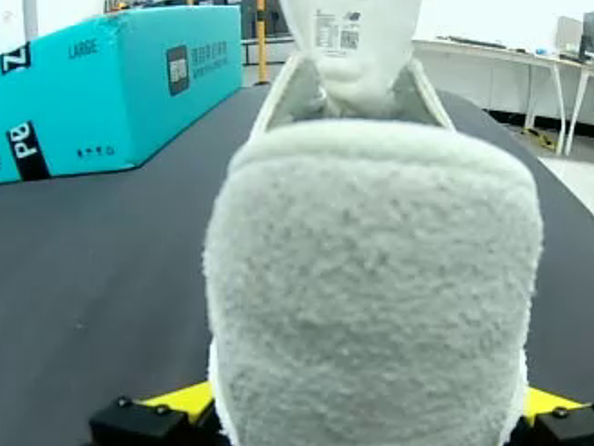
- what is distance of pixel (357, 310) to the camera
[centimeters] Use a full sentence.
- The camera is separated from pixel (357, 310) by 5.5 cm.
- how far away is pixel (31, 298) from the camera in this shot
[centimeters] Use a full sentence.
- The depth of pixel (31, 298) is 19.9 cm.
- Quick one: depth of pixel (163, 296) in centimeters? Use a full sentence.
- Pixel (163, 296) has a depth from the camera of 19.6 cm.
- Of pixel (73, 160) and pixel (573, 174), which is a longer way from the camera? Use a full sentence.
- Given pixel (73, 160) and pixel (573, 174), the farther one from the lens is pixel (573, 174).
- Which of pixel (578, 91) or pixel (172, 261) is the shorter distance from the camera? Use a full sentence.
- Between pixel (172, 261) and pixel (578, 91), the nearer to the camera turns out to be pixel (172, 261).
